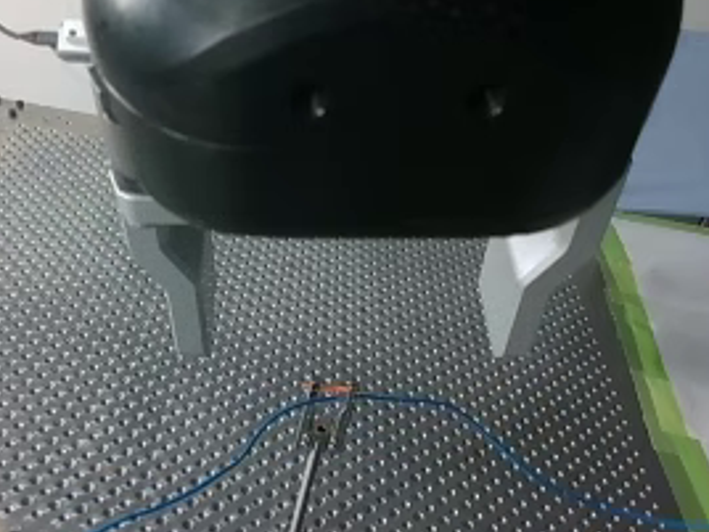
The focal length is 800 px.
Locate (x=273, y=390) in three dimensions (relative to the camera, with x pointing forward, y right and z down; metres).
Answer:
(0.725, -0.073, 0.113)

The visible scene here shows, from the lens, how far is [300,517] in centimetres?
58.0

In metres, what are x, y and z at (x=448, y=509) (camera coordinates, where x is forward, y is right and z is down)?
(0.655, 0.076, 0.198)

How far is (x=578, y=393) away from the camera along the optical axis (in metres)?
0.813

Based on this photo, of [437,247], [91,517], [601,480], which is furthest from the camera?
[437,247]

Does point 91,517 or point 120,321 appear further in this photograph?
point 120,321

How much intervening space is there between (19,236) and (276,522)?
1.429 feet

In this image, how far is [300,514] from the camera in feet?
1.894

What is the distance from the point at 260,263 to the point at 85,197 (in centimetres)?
22.5

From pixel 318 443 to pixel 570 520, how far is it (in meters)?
0.261

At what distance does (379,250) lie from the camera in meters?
0.953

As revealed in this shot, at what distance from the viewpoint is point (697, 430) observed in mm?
811

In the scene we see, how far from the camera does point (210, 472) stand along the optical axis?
2.081 feet

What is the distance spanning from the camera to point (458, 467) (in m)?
0.696

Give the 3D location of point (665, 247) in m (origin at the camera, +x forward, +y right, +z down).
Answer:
(1.105, 0.410, -0.023)

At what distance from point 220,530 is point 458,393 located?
0.283 meters

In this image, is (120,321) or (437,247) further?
(437,247)

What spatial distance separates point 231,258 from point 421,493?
0.350 metres

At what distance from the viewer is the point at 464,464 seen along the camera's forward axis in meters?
0.701

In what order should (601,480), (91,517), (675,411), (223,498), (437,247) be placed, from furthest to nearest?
(437,247), (675,411), (601,480), (223,498), (91,517)

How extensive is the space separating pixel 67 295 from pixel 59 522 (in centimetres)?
26.9

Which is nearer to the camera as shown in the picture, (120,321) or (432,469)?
(432,469)

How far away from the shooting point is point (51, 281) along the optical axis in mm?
785
